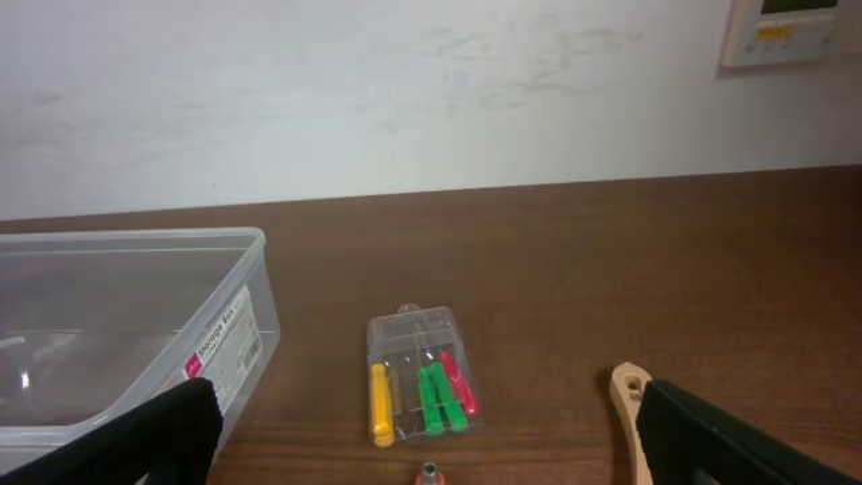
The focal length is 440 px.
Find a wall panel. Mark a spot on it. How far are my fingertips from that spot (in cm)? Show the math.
Where the fingertips would meet: pixel (426, 401), depth ≈ 9.5 cm
Wall panel: pixel (795, 28), depth ≈ 48.7 cm
Forward = object depth - fingertip depth = 48.7 - 9.5 = 39.2 cm
Right of the fingertips ≈ 41.4 cm
Down from the fingertips ≈ -27.3 cm
Total distance = sqrt(forward^2 + right^2 + down^2) = sqrt(39.2^2 + 41.4^2 + (-27.3)^2) = 63.2 cm
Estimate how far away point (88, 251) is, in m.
0.337
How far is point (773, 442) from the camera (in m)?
0.065
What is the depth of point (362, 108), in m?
0.564
